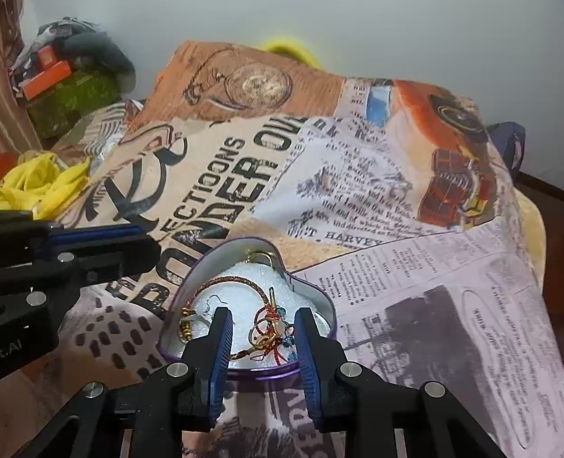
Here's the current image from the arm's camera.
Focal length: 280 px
How much deeper does the point at column 117, row 175 sit in the image than the point at column 128, row 311? Measure in centimetres. Just the number. 9.3
Order the point at column 305, row 129 and the point at column 79, row 80 by distance to the camera: which is closest? point at column 305, row 129
In this picture, how far from the camera is the point at column 56, row 368? Measure in centimetres. Just the number. 11.9
does the point at column 326, row 95 sit further than 100 cm away from the lens
Write 1 for yes and 0 for no. 0
Need depth of the point at column 397, row 98 from the camera. Measure in centimetres. Just the number. 52.9
How much is the distance from the point at column 56, row 368 to the point at column 128, row 311? Measure in centimetres. Just the number. 7.0
